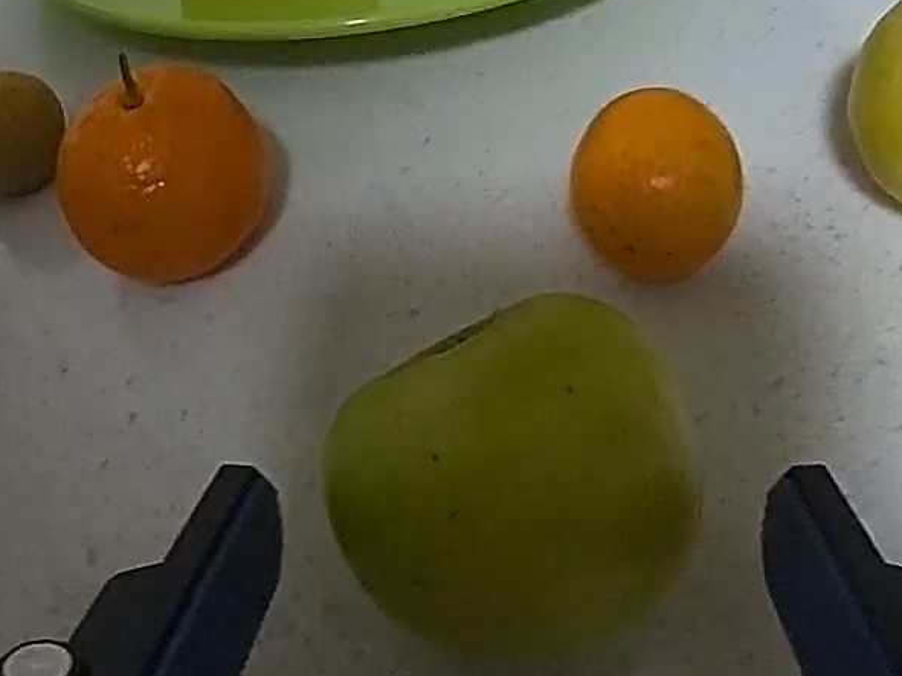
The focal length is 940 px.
Q: To grasp the green apple at (512, 495), what opening width is needed? I need it in mm. A rough figure will do. Reply in plain English.
A: The green apple at (512, 495) measures 45mm across.
Q: what depth is the green apple at (512, 495) at
I need it in mm. A rough figure will do. Reply in plain English.
A: Along the camera's viewing axis, the green apple at (512, 495) is 103mm out.
